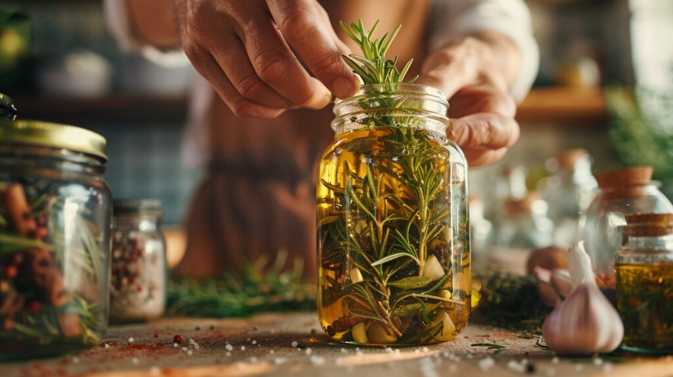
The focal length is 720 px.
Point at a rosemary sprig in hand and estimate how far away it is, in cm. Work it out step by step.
Pixel: (374, 56)
Endpoints: (342, 21), (397, 83)
Span in pixels = √((397 − 342)² + (83 − 21)²) = 83 px
Real span ≈ 4.8 cm
Depth = focal length × real span ÷ span in pixels = 720 × 4.8 ÷ 83 = 41.6 cm
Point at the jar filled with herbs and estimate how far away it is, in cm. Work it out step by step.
Pixel: (392, 213)
Endpoints: (384, 38), (397, 342)
Span in pixels = √((397 − 384)² + (342 − 38)²) = 304 px
Real span ≈ 16.7 cm
Depth = focal length × real span ÷ span in pixels = 720 × 16.7 ÷ 304 = 39.6 cm
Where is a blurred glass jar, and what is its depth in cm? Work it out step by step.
Pixel: (137, 262)
Endpoints: (135, 321), (139, 199)
Span in pixels = √((139 − 135)² + (321 − 199)²) = 122 px
Real span ≈ 8.5 cm
Depth = focal length × real span ÷ span in pixels = 720 × 8.5 ÷ 122 = 50.2 cm
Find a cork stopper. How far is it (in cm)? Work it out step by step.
Pixel: (624, 177)
Endpoints: (596, 180), (651, 174)
Span in pixels = √((651 − 596)² + (180 − 174)²) = 55 px
Real span ≈ 3.7 cm
Depth = focal length × real span ÷ span in pixels = 720 × 3.7 ÷ 55 = 48.4 cm
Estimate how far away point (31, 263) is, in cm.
34.1
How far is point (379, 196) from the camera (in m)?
0.388
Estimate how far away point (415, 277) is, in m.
0.382
